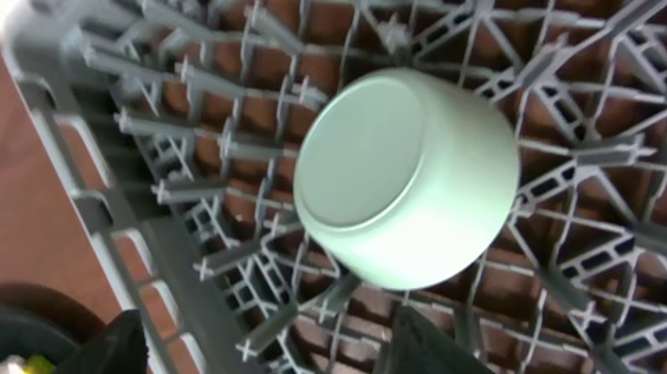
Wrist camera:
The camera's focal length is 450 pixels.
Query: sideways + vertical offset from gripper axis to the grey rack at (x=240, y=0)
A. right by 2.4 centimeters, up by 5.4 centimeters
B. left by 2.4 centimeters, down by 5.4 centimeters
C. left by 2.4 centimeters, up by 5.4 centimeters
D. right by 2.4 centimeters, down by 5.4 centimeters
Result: C
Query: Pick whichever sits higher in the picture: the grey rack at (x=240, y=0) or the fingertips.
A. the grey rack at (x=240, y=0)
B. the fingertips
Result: A
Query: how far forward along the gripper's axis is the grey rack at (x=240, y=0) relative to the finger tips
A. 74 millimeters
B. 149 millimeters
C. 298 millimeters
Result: C
